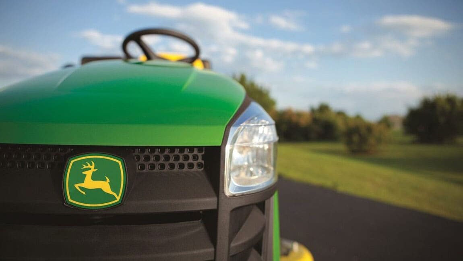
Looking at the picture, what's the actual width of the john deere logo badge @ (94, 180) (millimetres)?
I'd estimate 80 millimetres.

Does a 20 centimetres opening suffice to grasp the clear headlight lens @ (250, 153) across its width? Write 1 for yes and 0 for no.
1

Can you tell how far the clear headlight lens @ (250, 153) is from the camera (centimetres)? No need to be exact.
Roughly 68 centimetres from the viewpoint.

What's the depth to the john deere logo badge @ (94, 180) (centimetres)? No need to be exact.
Depth: 59 centimetres.

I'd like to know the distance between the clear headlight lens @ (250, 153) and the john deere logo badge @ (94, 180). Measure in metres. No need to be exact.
Roughly 0.22 metres in a straight line.

